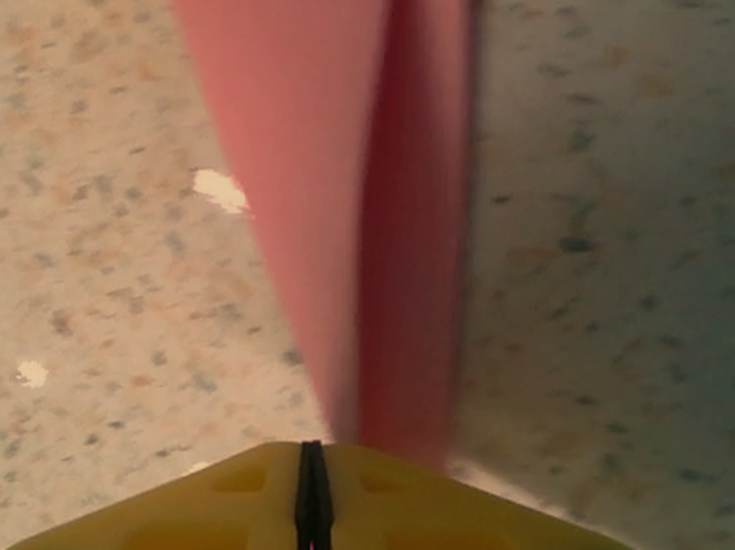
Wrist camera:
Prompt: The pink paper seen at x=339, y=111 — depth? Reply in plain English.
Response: The range from the camera to the pink paper seen at x=339, y=111 is 9.2 centimeters.

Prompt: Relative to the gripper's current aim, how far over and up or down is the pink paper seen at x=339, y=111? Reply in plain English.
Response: To center the pink paper seen at x=339, y=111 on the tool axis, the gripper moves 0.3 centimeters right and 4.1 centimeters up.

